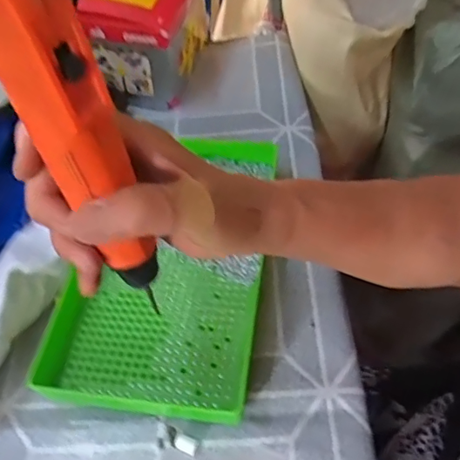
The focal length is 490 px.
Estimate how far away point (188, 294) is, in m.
0.374
